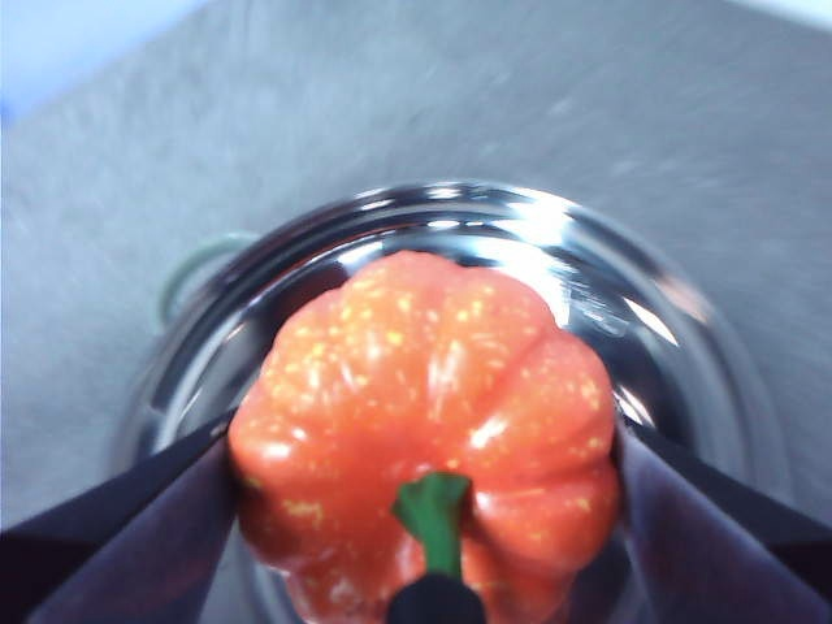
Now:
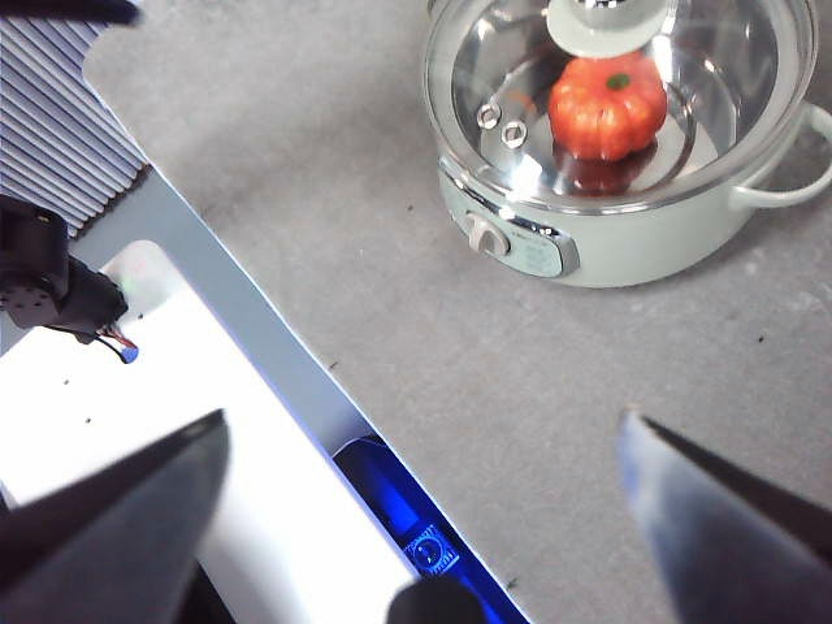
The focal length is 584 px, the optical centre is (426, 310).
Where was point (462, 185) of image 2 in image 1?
out of view
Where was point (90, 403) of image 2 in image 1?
out of view
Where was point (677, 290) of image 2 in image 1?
out of view
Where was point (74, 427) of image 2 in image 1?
out of view
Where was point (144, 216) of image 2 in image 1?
out of view
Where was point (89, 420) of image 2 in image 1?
out of view
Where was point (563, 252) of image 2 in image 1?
out of view
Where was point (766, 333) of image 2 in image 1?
out of view
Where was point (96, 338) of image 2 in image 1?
out of view
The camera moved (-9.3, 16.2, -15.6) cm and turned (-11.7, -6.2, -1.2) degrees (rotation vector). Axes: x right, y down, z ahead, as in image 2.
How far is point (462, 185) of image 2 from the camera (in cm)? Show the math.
Same point in image 1: out of view, so can't triangulate
Depth ≈ 39.0 cm
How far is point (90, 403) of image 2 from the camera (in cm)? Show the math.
Same point in image 1: out of view, so can't triangulate
Depth ≈ 57.7 cm
